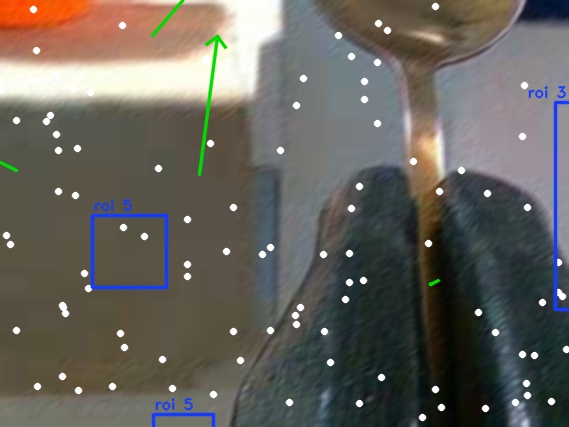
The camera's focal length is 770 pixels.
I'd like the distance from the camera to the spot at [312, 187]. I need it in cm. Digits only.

39.6

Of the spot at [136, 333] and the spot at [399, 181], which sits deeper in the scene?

spot at [136, 333]

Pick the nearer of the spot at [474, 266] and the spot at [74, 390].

spot at [474, 266]

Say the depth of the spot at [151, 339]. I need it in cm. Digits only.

44.1

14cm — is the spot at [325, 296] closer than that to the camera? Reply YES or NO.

YES

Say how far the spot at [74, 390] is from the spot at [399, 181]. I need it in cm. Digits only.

40.2

